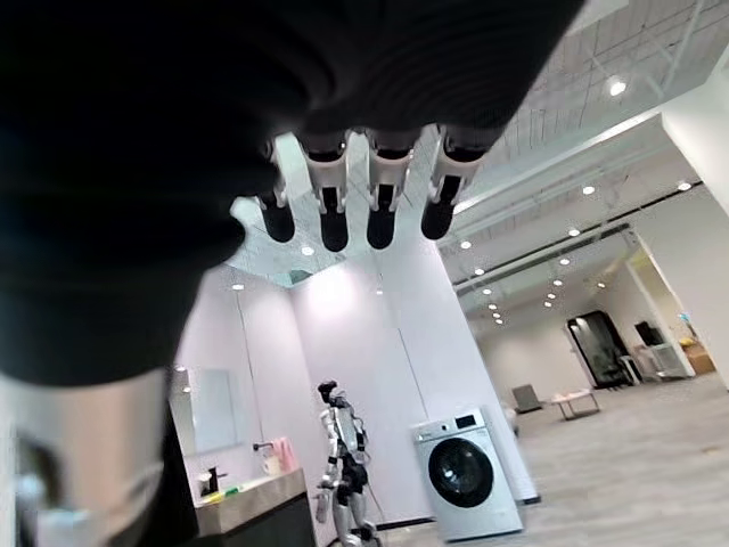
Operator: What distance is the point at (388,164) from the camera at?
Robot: 14.0 cm
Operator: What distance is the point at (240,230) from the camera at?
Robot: 7.5 cm
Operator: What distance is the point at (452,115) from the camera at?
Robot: 8.2 cm
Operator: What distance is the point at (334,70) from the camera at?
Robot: 6.6 cm
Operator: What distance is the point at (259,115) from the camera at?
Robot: 6.3 cm
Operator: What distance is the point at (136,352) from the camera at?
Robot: 7.2 cm
